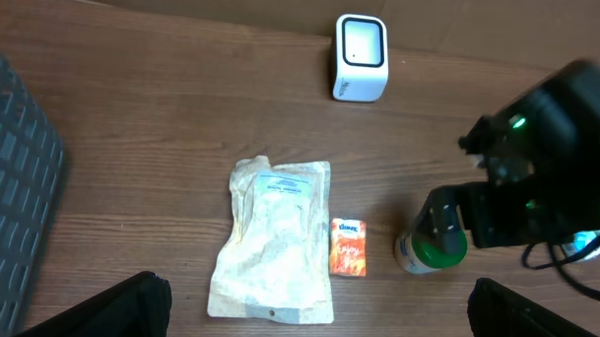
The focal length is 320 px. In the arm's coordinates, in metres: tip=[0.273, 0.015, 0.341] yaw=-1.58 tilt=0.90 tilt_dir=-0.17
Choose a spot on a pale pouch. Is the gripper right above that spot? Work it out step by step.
Pale pouch: at (270, 284)
Going straight down, the gripper lands at: (260, 315)
Gap right in the picture ≈ 0.009 m
Gap up in the picture ≈ 0.036 m
Picture right, in the arm's axes = (cos(yaw), sin(yaw)) = (cos(-1.58), sin(-1.58)) = (-0.009, -1.000)
Picture up, in the arm's axes = (-sin(yaw), cos(yaw)) = (1.000, -0.009)
Move = gap right * picture right + gap up * picture up = 0.009 * (-0.009, -1.000) + 0.036 * (1.000, -0.009) = (0.036, -0.009) m
Goal = tip + move = (0.273, 0.015) + (0.036, -0.009) = (0.309, 0.006) m
Distance to move = sqrt(0.036^2 + (-0.009)^2) = 0.037 m
Lined up (within 0.02 m)? 0.037 >= 0.02, so no
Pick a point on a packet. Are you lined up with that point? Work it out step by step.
Packet: at (347, 260)
Going straight down, the gripper lands at: (260, 315)
Gap right in the picture ≈ 0.109 m
Gap up in the picture ≈ 0.070 m
Picture right, in the arm's axes = (cos(yaw), sin(yaw)) = (cos(-1.58), sin(-1.58)) = (-0.009, -1.000)
Picture up, in the arm's axes = (-sin(yaw), cos(yaw)) = (1.000, -0.009)
Move = gap right * picture right + gap up * picture up = 0.109 * (-0.009, -1.000) + 0.070 * (1.000, -0.009) = (0.069, -0.110) m
Goal = tip + move = (0.273, 0.015) + (0.069, -0.110) = (0.342, -0.095) m
Distance to move = sqrt(0.069^2 + (-0.110)^2) = 0.130 m
Lined up (within 0.02 m)? 0.130 >= 0.02, so no
